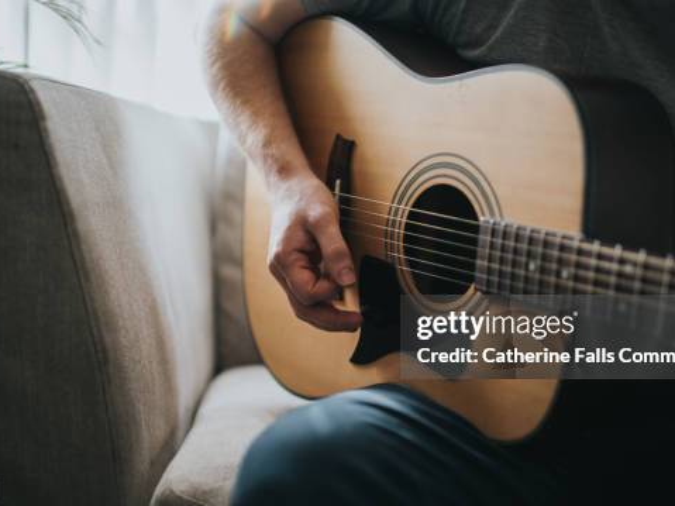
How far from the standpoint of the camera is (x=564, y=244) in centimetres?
54

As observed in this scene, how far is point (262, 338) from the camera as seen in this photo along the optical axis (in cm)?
104

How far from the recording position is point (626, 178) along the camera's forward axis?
1.92 ft

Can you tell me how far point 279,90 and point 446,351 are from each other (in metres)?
0.52

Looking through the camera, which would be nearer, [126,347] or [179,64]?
[126,347]

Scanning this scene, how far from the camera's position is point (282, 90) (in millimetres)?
1018

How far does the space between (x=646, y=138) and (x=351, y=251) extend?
402 millimetres

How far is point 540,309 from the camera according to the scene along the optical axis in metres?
0.59

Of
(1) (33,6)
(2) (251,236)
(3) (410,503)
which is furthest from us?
(1) (33,6)

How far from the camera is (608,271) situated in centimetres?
51

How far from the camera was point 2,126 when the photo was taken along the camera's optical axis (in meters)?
0.68

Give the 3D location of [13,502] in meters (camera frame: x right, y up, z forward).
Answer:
(-0.39, -0.30, 0.72)

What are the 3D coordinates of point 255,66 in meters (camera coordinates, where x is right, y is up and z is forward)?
(-0.14, 0.31, 1.02)

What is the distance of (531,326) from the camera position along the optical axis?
615mm

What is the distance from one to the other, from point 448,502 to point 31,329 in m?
0.49

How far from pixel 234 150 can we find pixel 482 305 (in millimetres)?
876

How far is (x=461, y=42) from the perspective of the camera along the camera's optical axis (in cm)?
90

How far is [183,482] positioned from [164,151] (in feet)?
1.78

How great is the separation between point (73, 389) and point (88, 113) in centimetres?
34

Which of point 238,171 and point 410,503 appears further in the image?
point 238,171

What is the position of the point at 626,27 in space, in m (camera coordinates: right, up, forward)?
(0.34, 0.26, 0.72)

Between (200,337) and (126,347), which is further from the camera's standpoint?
(200,337)

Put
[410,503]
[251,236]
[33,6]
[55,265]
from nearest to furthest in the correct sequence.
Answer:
[410,503]
[55,265]
[251,236]
[33,6]
